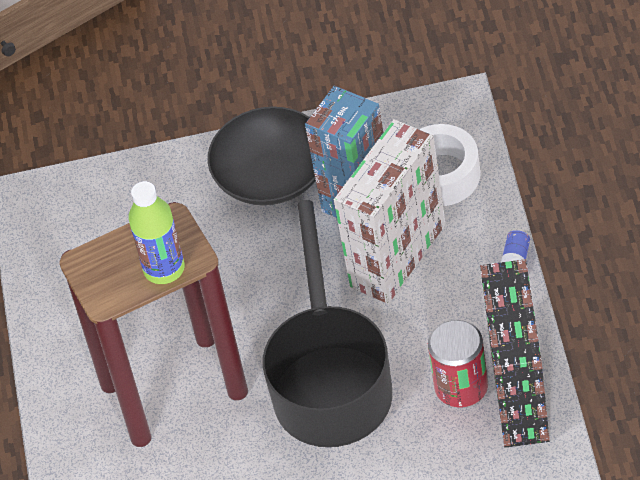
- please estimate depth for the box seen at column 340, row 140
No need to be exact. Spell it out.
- Four hundred three centimetres
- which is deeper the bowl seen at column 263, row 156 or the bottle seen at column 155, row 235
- The bowl
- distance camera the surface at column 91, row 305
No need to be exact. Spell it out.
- Three hundred seventy-eight centimetres
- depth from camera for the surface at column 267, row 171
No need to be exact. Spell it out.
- Four hundred twenty-six centimetres
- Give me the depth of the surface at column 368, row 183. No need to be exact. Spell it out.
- Three hundred ninety-seven centimetres
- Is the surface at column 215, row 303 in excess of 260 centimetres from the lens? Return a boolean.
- True
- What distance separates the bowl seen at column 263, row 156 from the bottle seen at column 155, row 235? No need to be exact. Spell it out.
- Fifty-nine centimetres
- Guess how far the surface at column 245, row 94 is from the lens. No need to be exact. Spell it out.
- Five hundred forty-four centimetres
